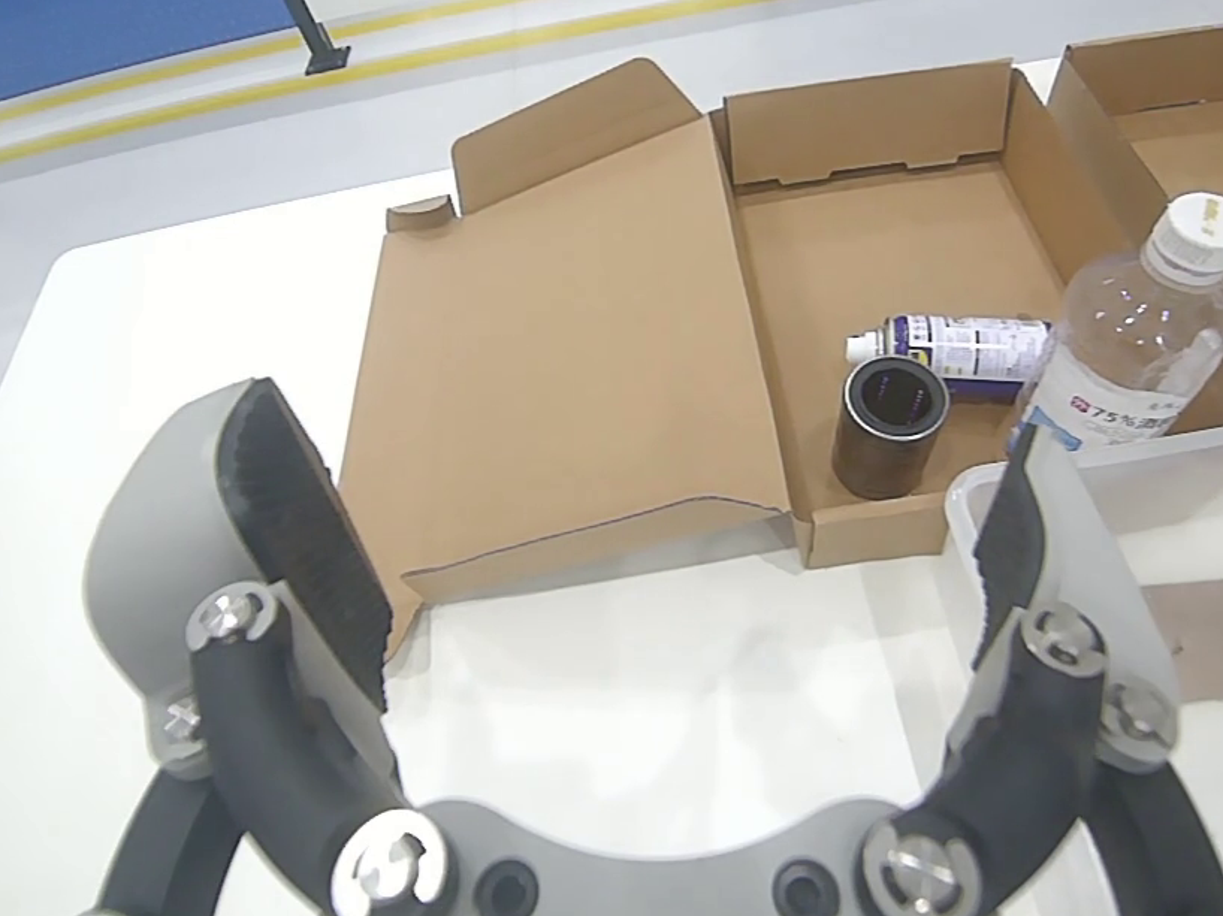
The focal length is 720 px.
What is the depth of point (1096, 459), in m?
0.30
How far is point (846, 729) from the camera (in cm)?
34.1
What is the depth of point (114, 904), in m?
0.07
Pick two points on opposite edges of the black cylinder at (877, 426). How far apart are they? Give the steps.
Real size ≈ 4.5 cm
Edges: (839, 419), (935, 437)
Apparent size = √((935 - 839)² + (437 - 419)²) = 98 px
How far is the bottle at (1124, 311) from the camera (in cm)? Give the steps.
Real size ≈ 6.4 cm
Edges: (1069, 284), (1222, 359)
Apparent size = √((1222 - 1069)² + (359 - 284)²) = 170 px
Distance = focal length × real size / apparent size = 720 × 6.4 / 170 = 27.1 cm
